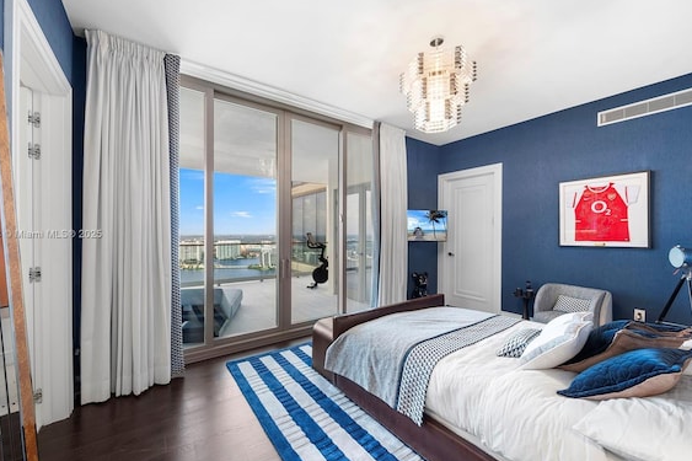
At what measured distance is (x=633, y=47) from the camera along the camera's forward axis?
96.9 inches

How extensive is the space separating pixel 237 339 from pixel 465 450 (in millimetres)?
2432

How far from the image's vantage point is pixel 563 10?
2.03 m

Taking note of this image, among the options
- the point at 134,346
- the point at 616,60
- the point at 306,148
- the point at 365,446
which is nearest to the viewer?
the point at 365,446

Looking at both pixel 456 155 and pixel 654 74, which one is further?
pixel 456 155

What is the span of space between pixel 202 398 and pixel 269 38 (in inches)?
113

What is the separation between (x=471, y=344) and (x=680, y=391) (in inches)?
33.9

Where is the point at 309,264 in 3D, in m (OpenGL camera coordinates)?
(-0.49, -0.45, -3.78)

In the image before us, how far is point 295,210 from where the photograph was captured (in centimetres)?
355

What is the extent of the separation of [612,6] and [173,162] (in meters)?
3.44

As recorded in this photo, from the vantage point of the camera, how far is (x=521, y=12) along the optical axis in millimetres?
2039

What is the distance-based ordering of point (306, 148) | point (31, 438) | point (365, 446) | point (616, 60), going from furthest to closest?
point (306, 148), point (616, 60), point (365, 446), point (31, 438)

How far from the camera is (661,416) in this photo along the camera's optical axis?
1.03 meters

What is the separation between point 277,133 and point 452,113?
1.98 m

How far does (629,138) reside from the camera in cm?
324

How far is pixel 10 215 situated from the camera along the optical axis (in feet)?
3.46

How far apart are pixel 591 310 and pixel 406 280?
6.87 feet

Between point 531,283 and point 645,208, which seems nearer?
point 645,208

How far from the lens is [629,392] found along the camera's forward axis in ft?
3.81

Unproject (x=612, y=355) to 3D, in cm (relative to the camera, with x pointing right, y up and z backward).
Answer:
(127, -60, -141)

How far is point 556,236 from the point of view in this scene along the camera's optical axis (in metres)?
3.80

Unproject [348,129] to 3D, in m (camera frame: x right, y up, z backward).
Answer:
(0.03, 1.40, -4.04)

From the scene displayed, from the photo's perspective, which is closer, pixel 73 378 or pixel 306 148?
pixel 73 378
